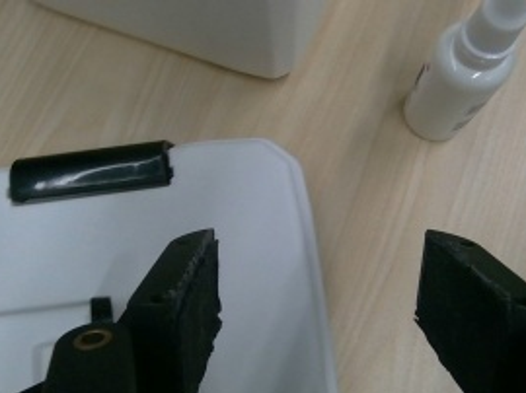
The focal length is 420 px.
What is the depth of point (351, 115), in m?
0.208
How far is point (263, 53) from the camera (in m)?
0.185
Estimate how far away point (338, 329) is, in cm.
19.0
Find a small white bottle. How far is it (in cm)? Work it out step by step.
Pixel: (466, 71)
Edge pixels: (438, 44), (500, 85)
Apparent span = √((500 − 438)² + (85 − 44)²) = 74 px
Physical span ≈ 2.7 cm
Distance from the camera = focal length × physical span ÷ apparent span = 420 × 2.7 ÷ 74 = 15.3 cm
